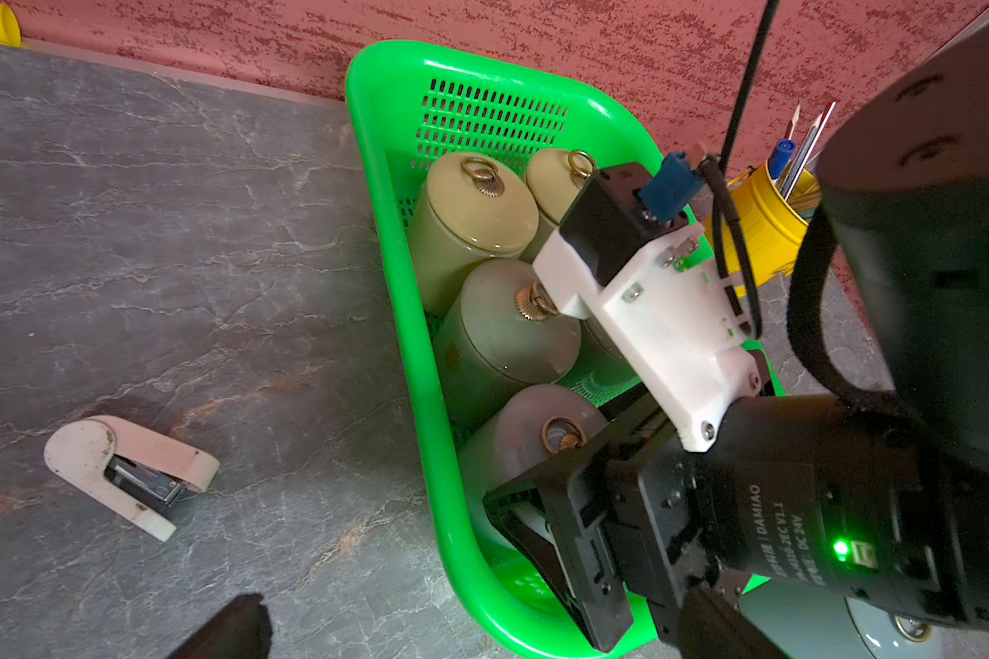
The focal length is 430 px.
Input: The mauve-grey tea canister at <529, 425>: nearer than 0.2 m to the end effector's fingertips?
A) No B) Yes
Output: B
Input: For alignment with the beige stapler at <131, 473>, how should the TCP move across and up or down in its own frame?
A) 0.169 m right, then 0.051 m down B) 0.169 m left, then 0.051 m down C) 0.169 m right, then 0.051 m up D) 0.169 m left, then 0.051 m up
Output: B
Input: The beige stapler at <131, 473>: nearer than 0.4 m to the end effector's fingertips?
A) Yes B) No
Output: A
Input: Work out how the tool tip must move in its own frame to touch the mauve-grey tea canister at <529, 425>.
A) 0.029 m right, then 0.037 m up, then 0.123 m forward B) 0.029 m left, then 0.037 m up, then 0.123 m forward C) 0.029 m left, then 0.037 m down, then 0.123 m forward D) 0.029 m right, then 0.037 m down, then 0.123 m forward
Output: D
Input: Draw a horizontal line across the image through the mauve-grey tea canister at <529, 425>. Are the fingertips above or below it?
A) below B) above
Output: A
